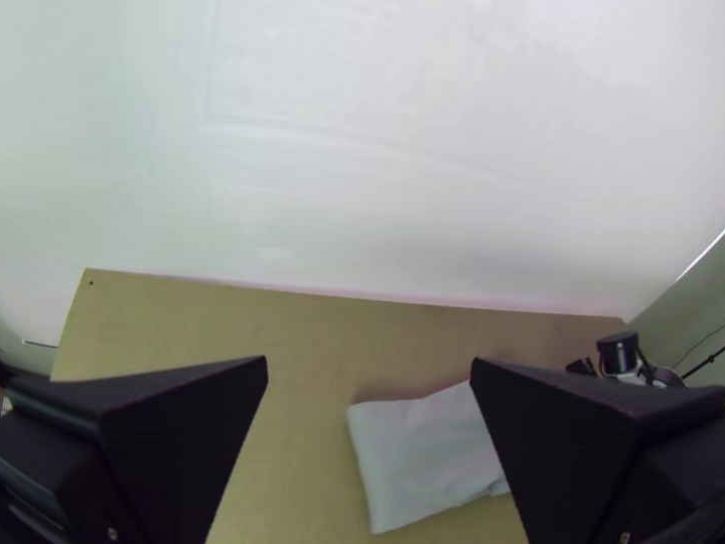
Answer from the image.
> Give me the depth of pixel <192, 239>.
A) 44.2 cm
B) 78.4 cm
A
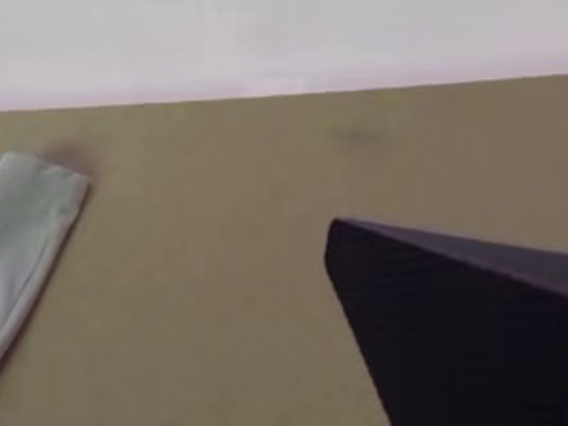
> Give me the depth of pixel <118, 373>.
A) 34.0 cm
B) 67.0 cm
A
